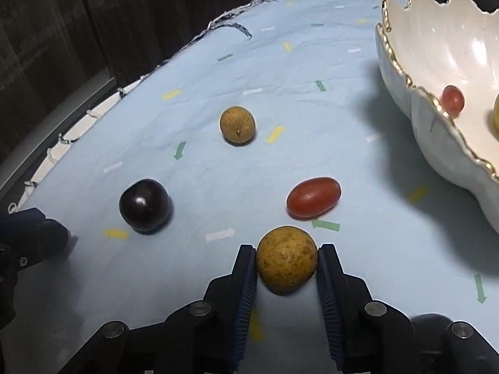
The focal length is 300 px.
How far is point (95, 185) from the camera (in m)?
0.165
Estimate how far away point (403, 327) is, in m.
0.069
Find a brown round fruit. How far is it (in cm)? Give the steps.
Position in the image: (237, 125)
Edges: (233, 106), (241, 145)
Span in pixels = sqrt((241 - 233)^2 + (145 - 106)^2) = 40 px
Real span: about 2.5 cm
Distance from the camera = focal length * real span / span in pixels = 300 * 2.5 / 40 = 18.8 cm
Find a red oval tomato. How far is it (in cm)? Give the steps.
Position in the image: (313, 197)
Edges: (287, 210), (340, 185)
Span in pixels = sqrt((340 - 287)^2 + (210 - 185)^2) = 59 px
Real span: about 3.0 cm
Distance from the camera = focal length * real span / span in pixels = 300 * 3.0 / 59 = 15.3 cm
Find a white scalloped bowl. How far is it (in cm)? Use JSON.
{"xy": [472, 159], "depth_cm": 9.9}
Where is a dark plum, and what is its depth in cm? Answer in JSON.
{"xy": [143, 204], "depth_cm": 13.7}
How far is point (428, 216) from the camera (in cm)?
14.8
